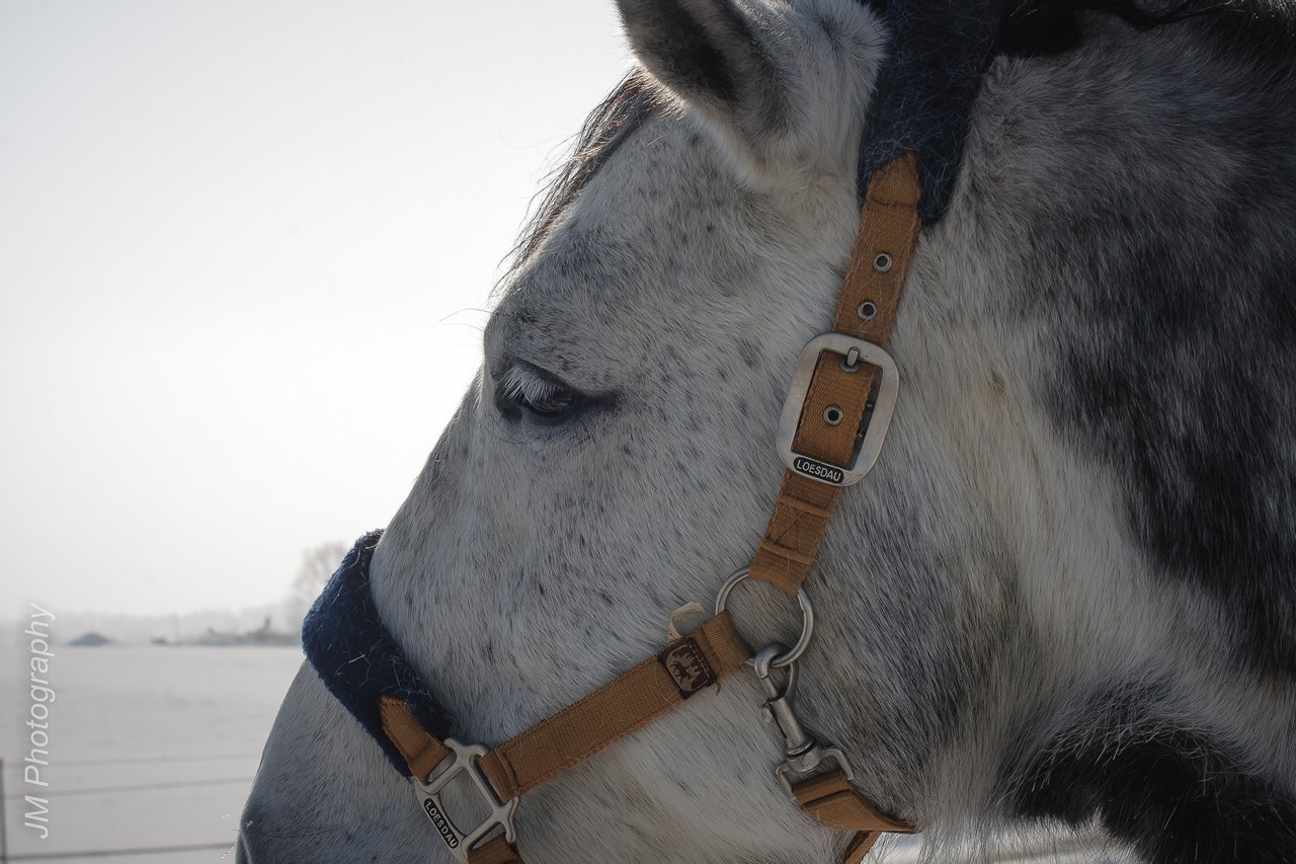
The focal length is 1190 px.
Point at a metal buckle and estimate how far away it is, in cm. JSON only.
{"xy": [874, 421], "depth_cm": 51.5}
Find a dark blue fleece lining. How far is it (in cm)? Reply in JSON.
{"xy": [365, 652], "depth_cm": 61.3}
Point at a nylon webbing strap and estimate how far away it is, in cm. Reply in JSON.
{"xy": [843, 383], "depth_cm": 51.5}
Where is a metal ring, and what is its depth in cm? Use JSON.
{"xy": [804, 619], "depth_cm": 53.1}
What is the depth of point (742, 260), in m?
0.541
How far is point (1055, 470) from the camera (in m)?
0.511
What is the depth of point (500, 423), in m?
0.583
